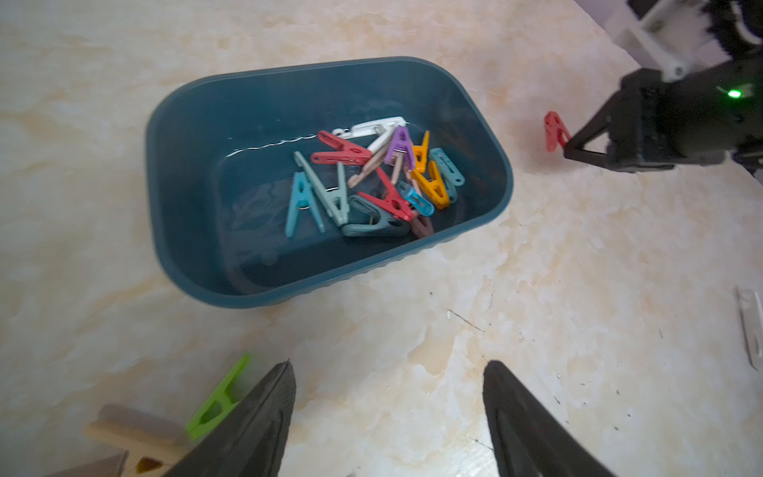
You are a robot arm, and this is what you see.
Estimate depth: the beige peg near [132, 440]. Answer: 0.149 m
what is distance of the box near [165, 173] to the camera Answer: 0.170 m
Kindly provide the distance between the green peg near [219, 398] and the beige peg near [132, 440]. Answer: 0.044 m
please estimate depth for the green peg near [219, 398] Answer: 0.165 m
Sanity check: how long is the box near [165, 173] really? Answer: 0.247 m
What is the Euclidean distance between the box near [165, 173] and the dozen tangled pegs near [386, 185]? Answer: 0.155 m
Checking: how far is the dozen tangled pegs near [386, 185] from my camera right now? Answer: 0.231 m
